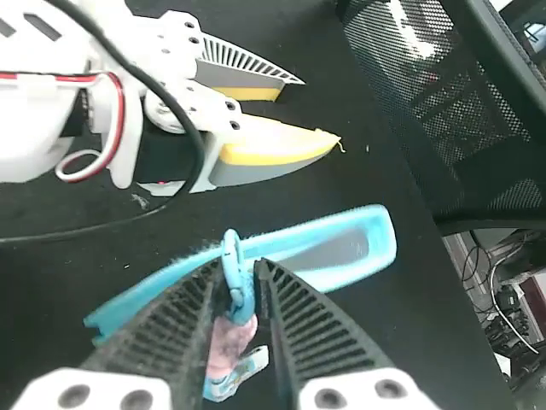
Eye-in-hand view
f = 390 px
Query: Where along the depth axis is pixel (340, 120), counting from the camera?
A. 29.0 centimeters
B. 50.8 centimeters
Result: B
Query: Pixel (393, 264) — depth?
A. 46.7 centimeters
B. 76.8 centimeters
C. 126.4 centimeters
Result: A
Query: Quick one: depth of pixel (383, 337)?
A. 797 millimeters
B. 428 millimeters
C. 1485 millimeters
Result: B
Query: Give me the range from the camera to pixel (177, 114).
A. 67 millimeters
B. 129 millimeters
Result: B
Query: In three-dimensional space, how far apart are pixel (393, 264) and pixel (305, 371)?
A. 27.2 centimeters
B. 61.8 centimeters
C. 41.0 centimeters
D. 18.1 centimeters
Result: C
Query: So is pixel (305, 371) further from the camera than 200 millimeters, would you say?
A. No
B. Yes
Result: A
